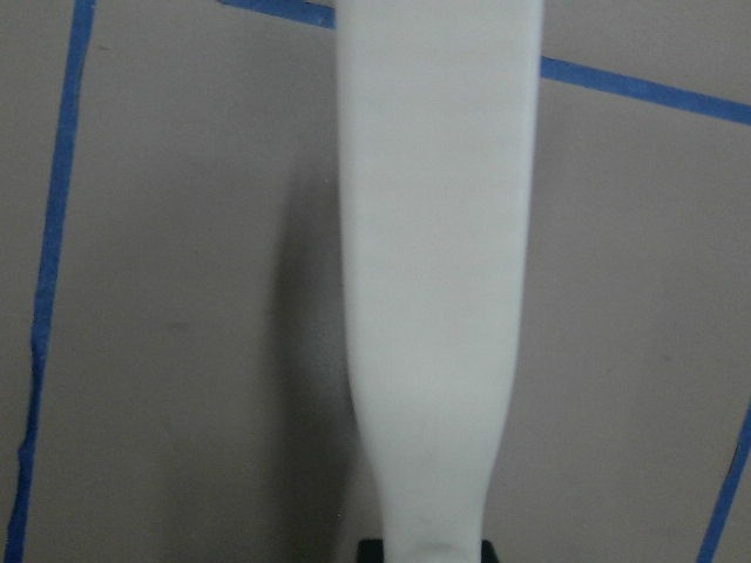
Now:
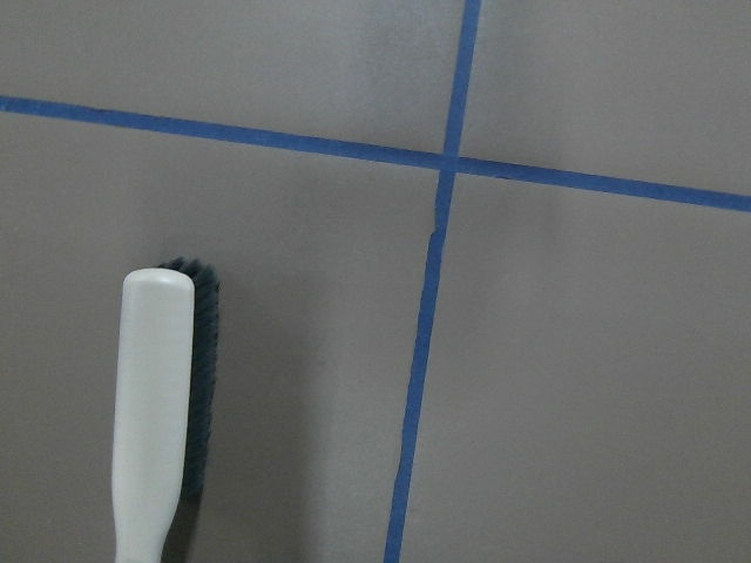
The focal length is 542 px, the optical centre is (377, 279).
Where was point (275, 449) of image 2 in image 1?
[601, 446]
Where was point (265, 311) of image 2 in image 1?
[613, 292]
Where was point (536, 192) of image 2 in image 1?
out of view
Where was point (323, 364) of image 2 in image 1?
[668, 356]
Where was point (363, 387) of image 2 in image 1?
[707, 384]
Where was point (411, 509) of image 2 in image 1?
[734, 513]
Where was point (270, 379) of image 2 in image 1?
[607, 369]
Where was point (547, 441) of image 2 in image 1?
out of view
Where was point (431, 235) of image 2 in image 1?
out of view
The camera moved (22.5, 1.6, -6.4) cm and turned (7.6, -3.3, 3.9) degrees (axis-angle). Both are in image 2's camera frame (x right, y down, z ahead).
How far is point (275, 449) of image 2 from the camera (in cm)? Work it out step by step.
Match in image 1: (601, 446)
Lens distortion: small
Corrected for the turn = (601, 446) rotated by (-7.6, 3.3, -3.9) degrees = (666, 516)
Disparity in x = 666 − 275 = 391 px
Pixels from centre = 666 − 377 = 289 px
Depth = (focal length × move right − pixels from centre × move ahead) ÷ disparity = (542 × 22.5 − 289 × (-6.4)) ÷ 391 = (12195 − (-1849.6)) ÷ 391 = 14044.6 ÷ 391 = 35.9 cm
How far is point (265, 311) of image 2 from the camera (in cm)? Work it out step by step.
Match in image 1: (613, 292)
Lens distortion: small
Corrected for the turn = (613, 292) rotated by (-7.6, 3.3, -3.9) degrees = (657, 348)
Disparity in x = 657 − 265 = 392 px
Pixels from centre = 657 − 377 = 280 px
Depth = (focal length × move right − pixels from centre × move ahead) ÷ disparity = (542 × 22.5 − 280 × (-6.4)) ÷ 392 = (12195 − (-1792)) ÷ 392 = 13987 ÷ 392 = 35.7 cm
